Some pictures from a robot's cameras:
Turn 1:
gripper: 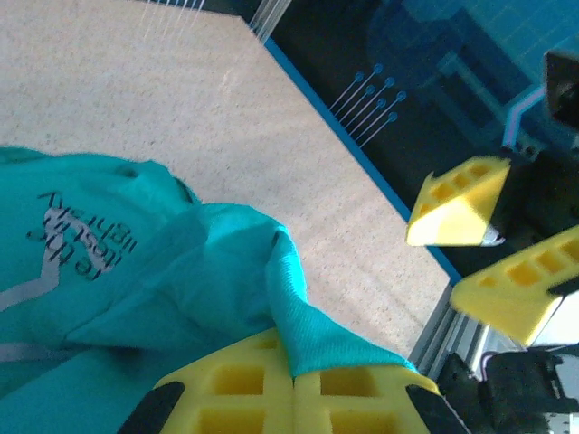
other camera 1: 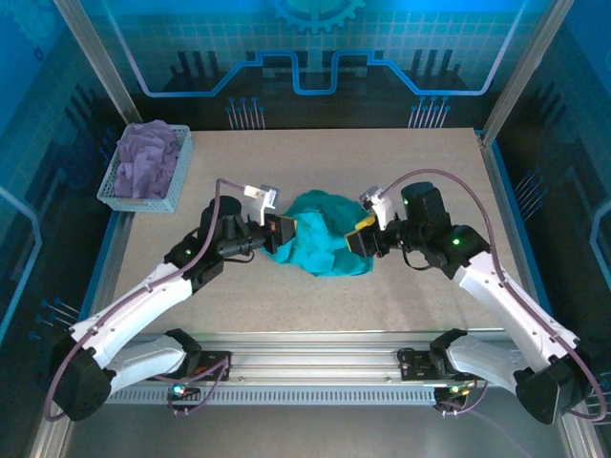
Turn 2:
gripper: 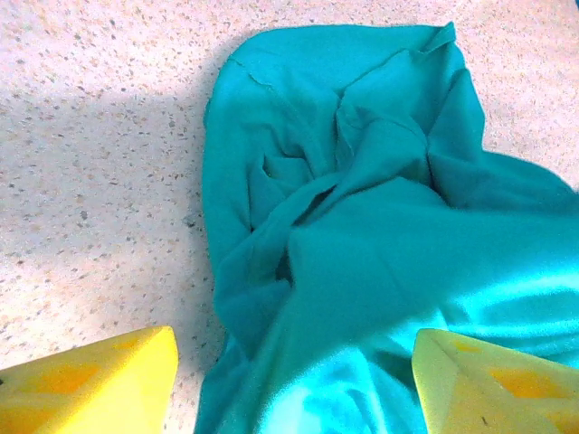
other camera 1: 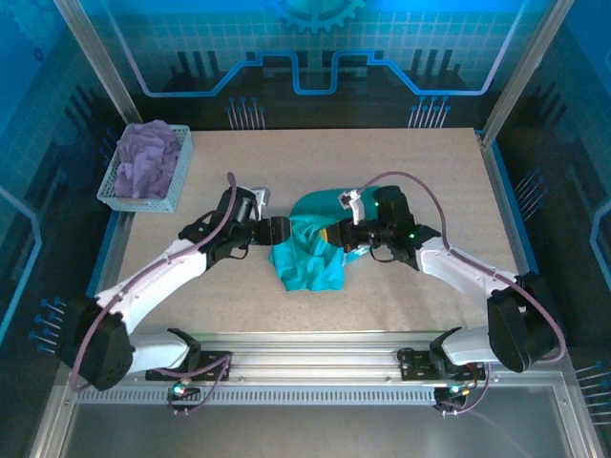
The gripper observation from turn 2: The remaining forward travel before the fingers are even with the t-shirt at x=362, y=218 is 10 cm.
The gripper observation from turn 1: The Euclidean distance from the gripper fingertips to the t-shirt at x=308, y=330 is 2 cm.
